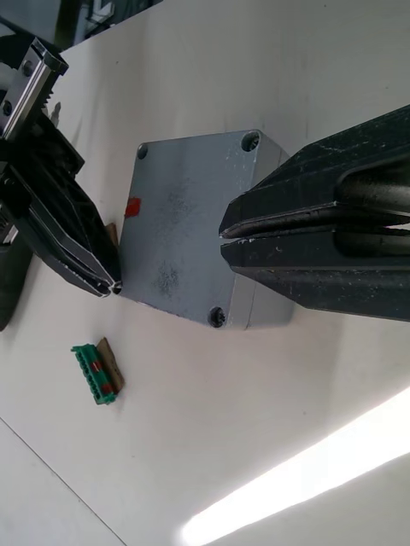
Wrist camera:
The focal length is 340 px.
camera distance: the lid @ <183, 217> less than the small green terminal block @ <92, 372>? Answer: Yes
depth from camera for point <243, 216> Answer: 75mm
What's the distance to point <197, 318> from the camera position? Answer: 128mm
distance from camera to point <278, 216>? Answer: 66mm
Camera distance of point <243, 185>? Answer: 121mm
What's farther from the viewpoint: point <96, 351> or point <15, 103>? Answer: Point <96, 351>
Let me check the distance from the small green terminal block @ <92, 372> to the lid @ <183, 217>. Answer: 148mm
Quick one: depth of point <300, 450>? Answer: 151mm
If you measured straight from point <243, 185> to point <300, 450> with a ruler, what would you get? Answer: 120mm
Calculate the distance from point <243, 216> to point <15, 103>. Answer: 128mm
